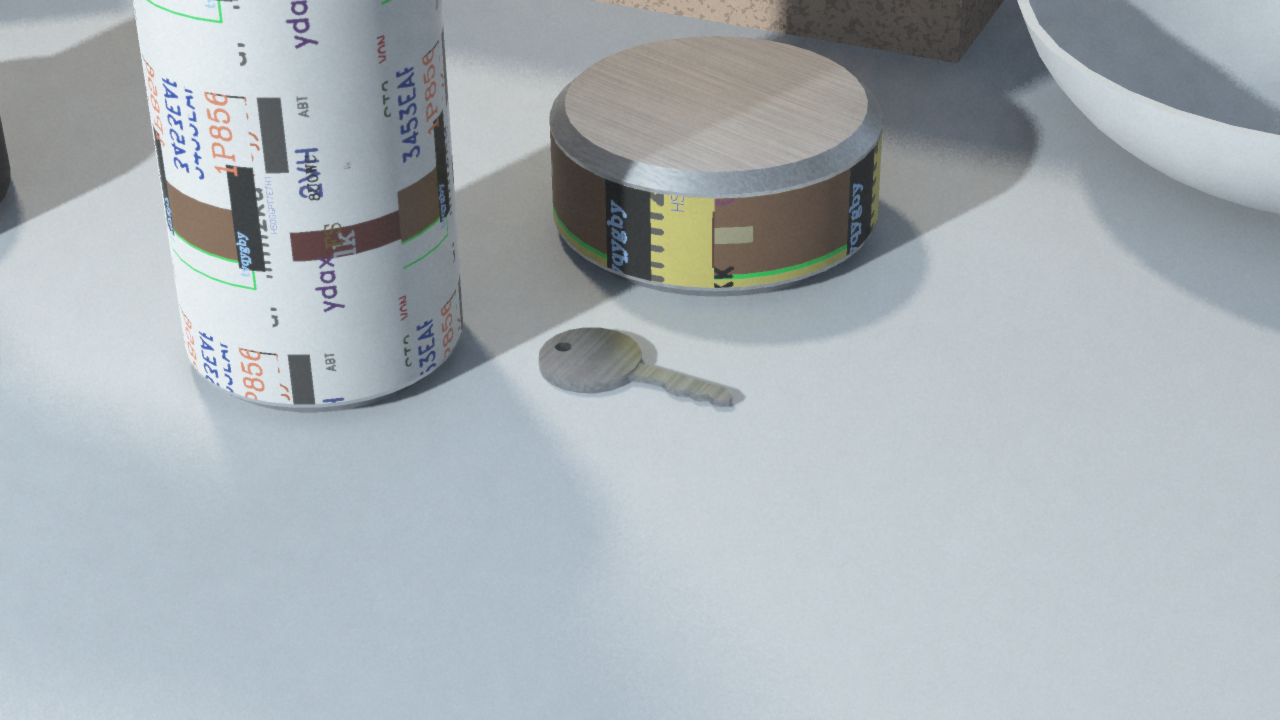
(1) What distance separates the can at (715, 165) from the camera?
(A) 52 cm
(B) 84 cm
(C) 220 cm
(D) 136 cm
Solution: (A)
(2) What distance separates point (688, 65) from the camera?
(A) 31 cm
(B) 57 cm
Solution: (B)
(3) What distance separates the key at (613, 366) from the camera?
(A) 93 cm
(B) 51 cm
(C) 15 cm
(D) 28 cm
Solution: (B)
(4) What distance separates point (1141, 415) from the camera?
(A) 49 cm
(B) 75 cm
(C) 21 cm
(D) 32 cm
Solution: (A)
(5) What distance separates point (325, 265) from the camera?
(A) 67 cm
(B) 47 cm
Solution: (B)
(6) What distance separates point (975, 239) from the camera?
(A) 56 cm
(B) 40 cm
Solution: (A)
